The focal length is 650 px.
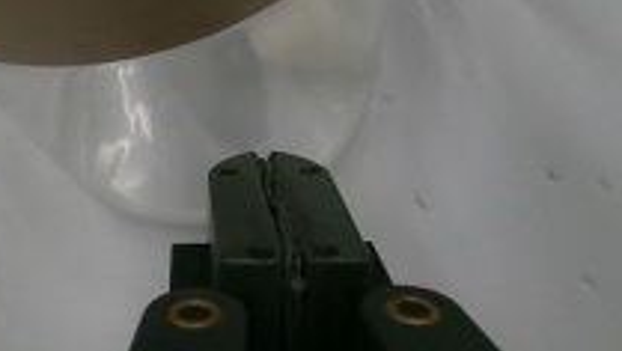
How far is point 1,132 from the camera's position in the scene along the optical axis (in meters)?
0.151

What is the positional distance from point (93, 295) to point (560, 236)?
0.324ft

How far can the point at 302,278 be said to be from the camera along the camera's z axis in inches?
3.04

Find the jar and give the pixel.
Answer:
[174, 129]

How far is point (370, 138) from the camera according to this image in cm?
14.9

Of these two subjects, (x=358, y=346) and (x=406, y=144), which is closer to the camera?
(x=358, y=346)

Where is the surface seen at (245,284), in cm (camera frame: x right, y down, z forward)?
(-0.8, 1.3, 7.7)

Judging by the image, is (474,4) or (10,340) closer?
(10,340)

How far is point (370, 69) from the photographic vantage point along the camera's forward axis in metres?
0.155

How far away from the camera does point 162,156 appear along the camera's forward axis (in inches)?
5.72

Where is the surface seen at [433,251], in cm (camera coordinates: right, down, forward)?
(2.5, 1.6, 14.0)

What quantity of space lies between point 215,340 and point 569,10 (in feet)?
0.420

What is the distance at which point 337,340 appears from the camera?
7.7 centimetres

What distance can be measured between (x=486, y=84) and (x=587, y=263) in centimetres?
4.3

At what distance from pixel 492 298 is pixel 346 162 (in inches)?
1.60

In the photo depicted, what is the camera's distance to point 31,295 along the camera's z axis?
13.8cm

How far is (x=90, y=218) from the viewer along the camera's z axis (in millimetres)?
144

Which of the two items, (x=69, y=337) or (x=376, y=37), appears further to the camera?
(x=376, y=37)
